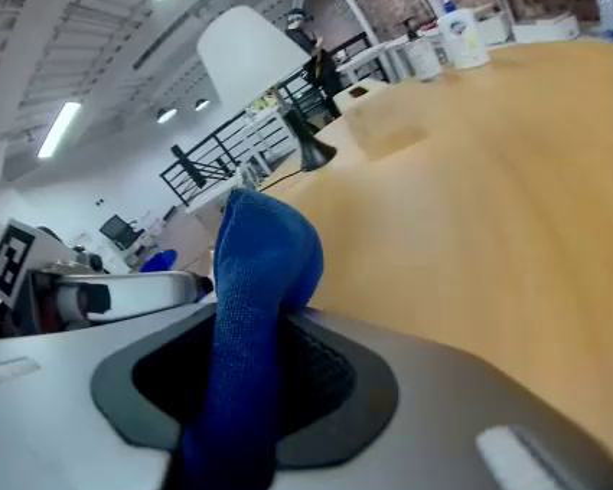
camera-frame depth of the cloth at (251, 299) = 0.09 m
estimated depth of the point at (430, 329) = 0.17 m
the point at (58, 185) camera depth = 2.12 m
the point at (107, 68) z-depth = 1.67 m
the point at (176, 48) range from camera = 2.35 m
